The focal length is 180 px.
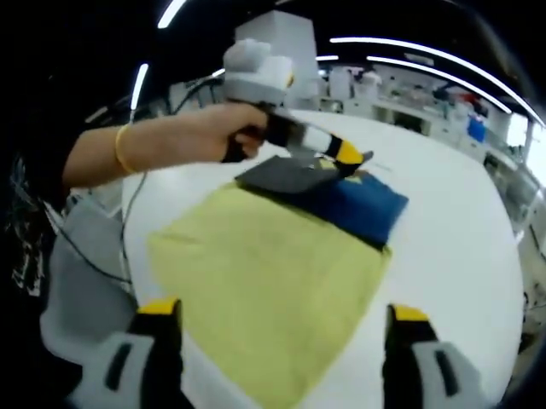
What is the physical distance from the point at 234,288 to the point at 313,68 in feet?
10.40

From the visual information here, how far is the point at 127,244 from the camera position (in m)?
0.30

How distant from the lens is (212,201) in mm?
355

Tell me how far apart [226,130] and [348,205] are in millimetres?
224

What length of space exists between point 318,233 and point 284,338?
0.15m

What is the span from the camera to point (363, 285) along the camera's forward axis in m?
0.18

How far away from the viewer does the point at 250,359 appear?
141 millimetres

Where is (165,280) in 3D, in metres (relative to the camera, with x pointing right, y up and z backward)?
(-0.176, -0.095, -0.225)

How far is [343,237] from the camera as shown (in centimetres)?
23.8

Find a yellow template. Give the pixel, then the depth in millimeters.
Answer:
(264,295), 196 millimeters

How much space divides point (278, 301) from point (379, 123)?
0.88 metres

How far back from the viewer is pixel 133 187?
0.56m

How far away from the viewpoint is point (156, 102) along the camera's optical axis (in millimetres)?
3459

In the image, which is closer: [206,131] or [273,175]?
[206,131]

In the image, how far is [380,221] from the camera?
9.79 inches

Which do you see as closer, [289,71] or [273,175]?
[289,71]

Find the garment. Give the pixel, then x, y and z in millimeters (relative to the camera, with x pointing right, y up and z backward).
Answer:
(345, 203), at (111, 27, -292)

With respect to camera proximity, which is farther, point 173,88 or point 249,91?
point 173,88

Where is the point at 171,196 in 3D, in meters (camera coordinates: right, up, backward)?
(-0.288, 0.061, -0.414)
